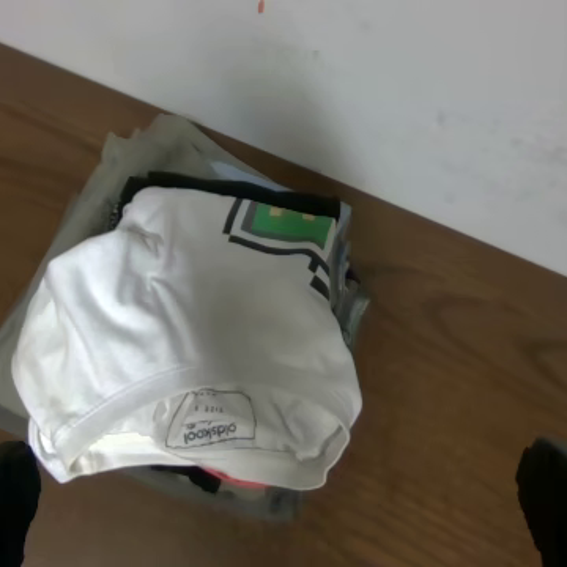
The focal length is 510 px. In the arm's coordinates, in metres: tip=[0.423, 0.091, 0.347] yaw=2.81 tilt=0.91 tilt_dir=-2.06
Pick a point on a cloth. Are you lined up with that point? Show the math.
Cloth: pixel (185, 364)
Spot straight below the gripper: (187, 507)
Offset right in the picture ~ -0.015 m
Offset up in the picture ~ 0.083 m
Picture right, in the arm's axes = (cos(yaw), sin(yaw)) = (cos(2.81), sin(2.81)) = (-0.946, 0.326)
Picture up, in the arm's axes = (-sin(yaw), cos(yaw)) = (-0.326, -0.946)
Move = offset right * picture right + offset up * picture up = -0.015 * (-0.946, 0.326) + 0.083 * (-0.326, -0.946) = (-0.013, -0.083) m
New position = tip + move = (0.423, 0.091) + (-0.013, -0.083) = (0.410, 0.008) m
Distance to move = sqrt((-0.013)**2 + (-0.083)**2) = 0.084 m
Lined up (within 0.02 m)? 0.084 >= 0.02, so no
